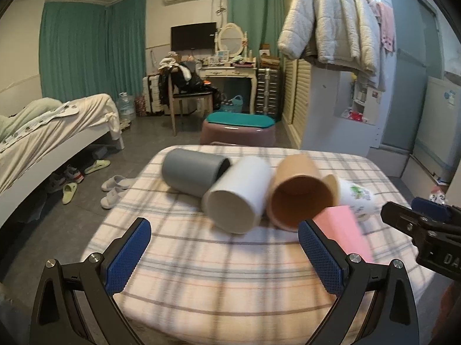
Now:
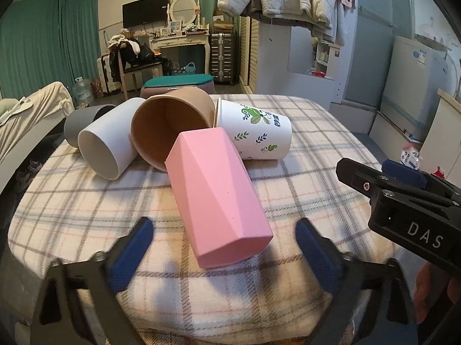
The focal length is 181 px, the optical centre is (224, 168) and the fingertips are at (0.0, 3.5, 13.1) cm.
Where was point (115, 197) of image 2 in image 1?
[246, 251]
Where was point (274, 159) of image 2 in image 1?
[359, 221]
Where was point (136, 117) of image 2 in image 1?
[277, 188]
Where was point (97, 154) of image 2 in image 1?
[231, 212]
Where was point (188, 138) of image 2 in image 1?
[335, 213]
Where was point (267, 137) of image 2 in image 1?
[363, 208]
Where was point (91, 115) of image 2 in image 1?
[202, 164]
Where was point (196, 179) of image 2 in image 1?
[347, 246]
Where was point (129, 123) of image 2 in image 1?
[263, 189]
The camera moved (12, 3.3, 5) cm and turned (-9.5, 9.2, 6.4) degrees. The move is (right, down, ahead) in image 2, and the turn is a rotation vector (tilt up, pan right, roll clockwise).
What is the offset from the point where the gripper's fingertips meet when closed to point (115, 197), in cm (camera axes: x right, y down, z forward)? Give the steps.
Same point in image 1: (246, 251)
Lens distortion: too large to triangulate
Depth by eye ≈ 16.9 cm
Right of the camera ≈ -11.7 cm
Down from the camera ≈ 3.1 cm
From the fingertips = (right, down, depth) - fingertips = (-11.7, 3.1, 16.9) - (0.0, 3.5, 13.1) = (-11.7, -0.4, 3.8) cm
Would the fingertips close on that exact spot? no
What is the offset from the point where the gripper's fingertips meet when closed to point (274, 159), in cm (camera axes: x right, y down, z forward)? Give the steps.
Same point in image 1: (359, 221)
Lens distortion: too large to triangulate
Depth by eye ≈ 19.9 cm
Right of the camera ≈ 5.7 cm
Down from the camera ≈ -1.1 cm
From the fingertips = (right, down, depth) - fingertips = (5.7, -1.1, 19.9) - (0.0, 3.5, 13.1) = (5.7, -4.6, 6.8) cm
Would the fingertips close on that exact spot? no
